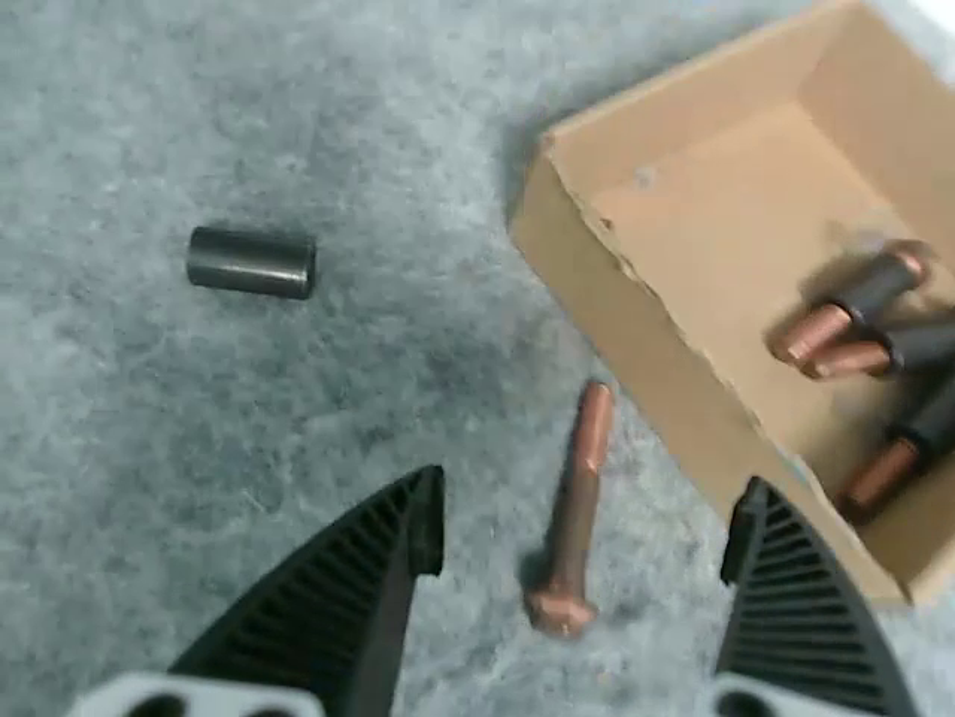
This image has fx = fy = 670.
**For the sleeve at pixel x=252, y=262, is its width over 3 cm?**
no

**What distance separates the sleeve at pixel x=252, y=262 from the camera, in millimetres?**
201 mm

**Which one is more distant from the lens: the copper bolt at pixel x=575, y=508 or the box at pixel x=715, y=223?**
the box

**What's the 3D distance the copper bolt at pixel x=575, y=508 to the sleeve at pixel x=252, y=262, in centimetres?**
12.2 cm

